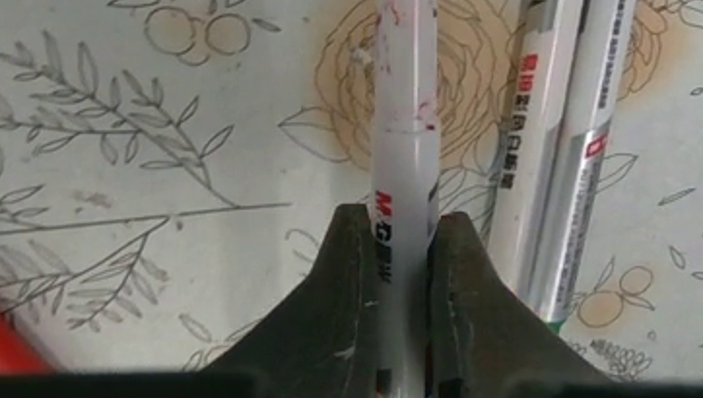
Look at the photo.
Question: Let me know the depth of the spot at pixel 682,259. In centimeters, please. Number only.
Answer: 19.9

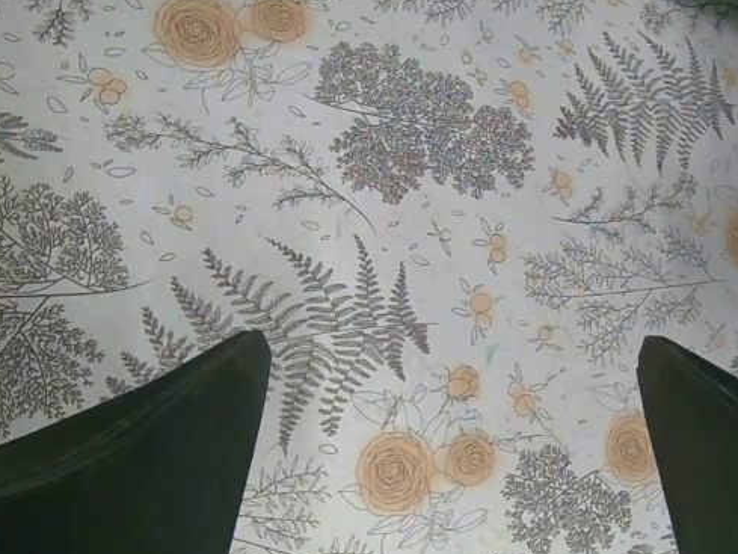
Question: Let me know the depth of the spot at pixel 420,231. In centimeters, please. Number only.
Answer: 34.6

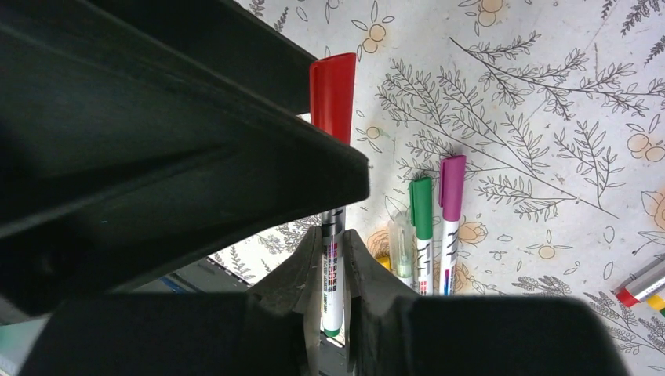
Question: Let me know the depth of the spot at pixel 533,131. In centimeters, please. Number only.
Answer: 18.8

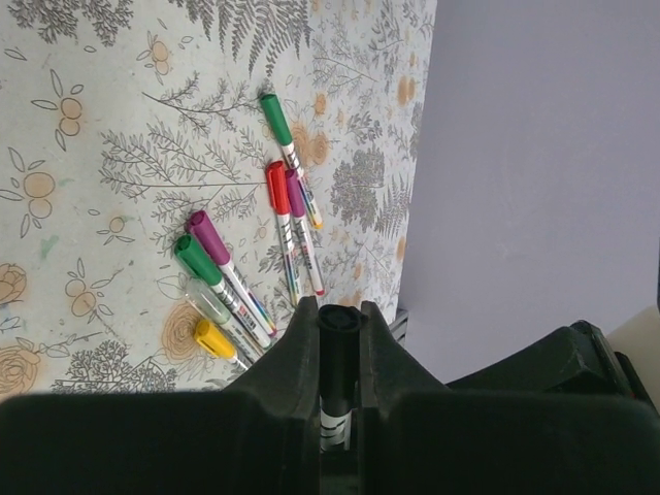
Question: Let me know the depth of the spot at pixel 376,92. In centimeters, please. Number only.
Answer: 51.4

